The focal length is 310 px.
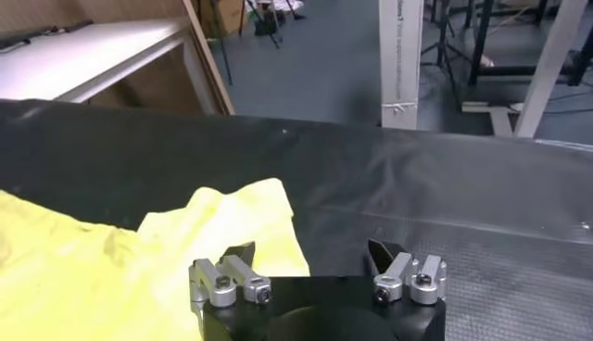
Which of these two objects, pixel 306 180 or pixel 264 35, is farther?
pixel 264 35

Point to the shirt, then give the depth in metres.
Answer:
(140, 270), 0.257 metres

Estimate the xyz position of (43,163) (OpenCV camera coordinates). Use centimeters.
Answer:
(-36.3, -1.7, 43.0)

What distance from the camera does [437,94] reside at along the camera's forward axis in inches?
70.50

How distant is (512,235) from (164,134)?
1.360ft

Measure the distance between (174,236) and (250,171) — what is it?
10.2 centimetres

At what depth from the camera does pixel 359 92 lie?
83.25 inches

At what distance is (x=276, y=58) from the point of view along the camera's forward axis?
2.82 meters

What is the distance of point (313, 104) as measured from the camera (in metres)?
2.10

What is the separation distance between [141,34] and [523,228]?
3.675 ft

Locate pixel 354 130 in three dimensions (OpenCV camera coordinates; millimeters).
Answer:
(66, -53, 355)

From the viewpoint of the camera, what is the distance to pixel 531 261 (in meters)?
0.21

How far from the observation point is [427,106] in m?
1.73

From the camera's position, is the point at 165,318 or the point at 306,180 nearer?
the point at 165,318

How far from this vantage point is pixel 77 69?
2.608 feet

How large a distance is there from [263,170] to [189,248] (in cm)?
11.1

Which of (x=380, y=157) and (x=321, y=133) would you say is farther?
(x=321, y=133)

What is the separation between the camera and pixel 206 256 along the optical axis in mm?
255
